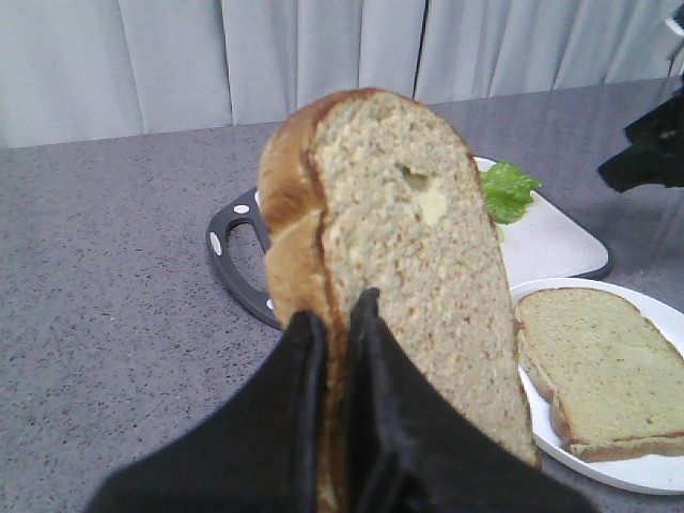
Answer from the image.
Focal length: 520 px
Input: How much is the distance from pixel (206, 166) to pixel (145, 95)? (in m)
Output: approx 0.134 m
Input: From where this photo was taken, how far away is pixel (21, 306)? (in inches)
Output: About 16.6 in from the camera.
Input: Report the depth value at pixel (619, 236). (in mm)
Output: Roughly 534 mm from the viewpoint.
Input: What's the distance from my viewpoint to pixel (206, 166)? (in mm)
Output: Approximately 626 mm.
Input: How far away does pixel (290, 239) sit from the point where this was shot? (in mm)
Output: Maybe 126 mm.
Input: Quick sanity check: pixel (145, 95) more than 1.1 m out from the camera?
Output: nope
